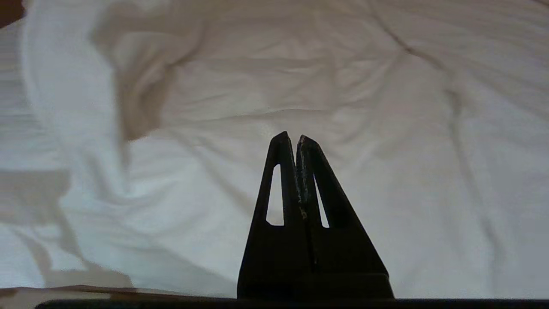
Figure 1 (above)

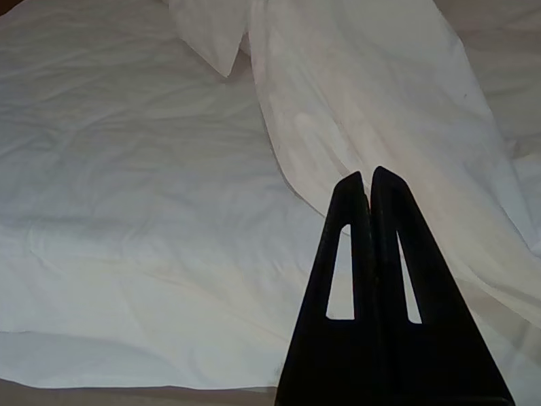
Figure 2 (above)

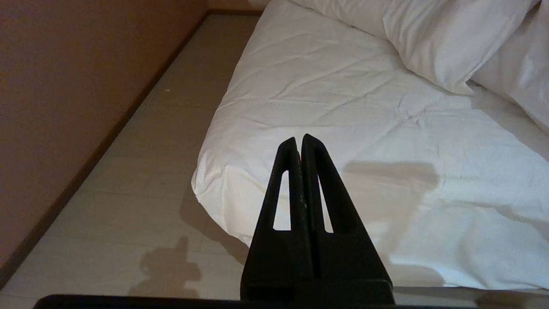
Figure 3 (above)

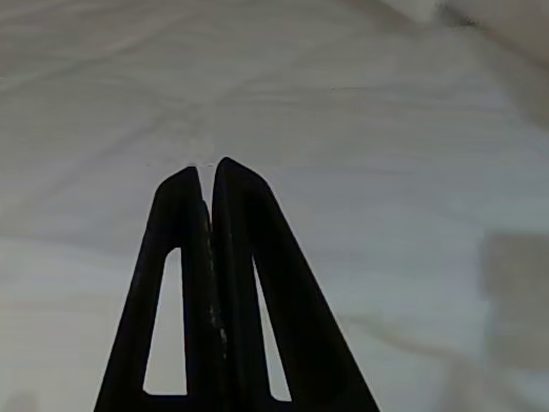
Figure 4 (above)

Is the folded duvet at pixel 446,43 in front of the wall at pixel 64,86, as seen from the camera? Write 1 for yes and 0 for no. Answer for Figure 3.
1
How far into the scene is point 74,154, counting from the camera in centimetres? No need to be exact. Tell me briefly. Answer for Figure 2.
Around 53 centimetres.
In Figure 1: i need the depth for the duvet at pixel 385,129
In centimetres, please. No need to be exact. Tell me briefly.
That's 38 centimetres.
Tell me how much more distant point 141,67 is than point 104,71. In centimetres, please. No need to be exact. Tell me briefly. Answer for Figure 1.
11 centimetres, approximately.
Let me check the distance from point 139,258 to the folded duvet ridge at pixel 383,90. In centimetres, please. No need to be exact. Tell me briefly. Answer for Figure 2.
Best guess: 29 centimetres.
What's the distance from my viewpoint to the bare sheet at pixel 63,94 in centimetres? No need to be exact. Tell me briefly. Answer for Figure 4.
Depth: 50 centimetres.
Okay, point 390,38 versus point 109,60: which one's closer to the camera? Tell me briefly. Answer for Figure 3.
It's point 390,38.
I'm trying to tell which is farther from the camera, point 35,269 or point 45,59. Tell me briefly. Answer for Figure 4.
Looks like point 45,59.
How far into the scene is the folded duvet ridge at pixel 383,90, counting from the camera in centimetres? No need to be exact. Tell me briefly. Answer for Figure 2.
30 centimetres.
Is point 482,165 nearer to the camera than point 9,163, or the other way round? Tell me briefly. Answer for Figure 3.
Point 482,165 is closer to the camera.
